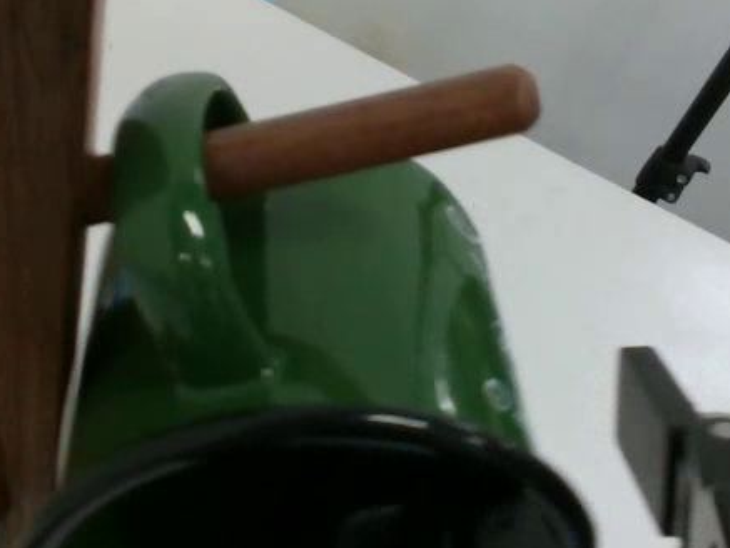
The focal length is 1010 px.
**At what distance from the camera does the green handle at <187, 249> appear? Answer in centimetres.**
~13.4 cm

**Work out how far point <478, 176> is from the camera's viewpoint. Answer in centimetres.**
~58.4 cm

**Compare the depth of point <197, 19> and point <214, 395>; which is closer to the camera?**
point <214, 395>

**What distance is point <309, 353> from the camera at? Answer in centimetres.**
~14.1 cm

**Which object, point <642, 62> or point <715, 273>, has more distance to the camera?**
point <642, 62>

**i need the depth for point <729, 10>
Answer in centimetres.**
~91.9 cm

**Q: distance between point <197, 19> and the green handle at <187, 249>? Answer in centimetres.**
~49.7 cm

